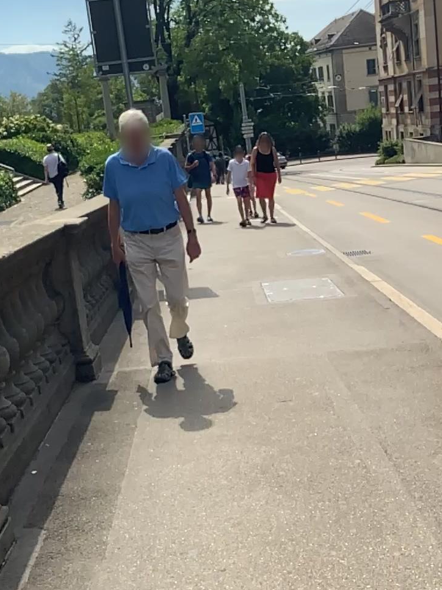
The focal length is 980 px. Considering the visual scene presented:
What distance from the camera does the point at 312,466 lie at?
14.1 ft

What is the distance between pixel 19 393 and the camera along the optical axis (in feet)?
16.2

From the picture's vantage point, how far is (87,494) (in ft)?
13.8

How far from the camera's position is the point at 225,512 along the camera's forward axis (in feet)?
12.7
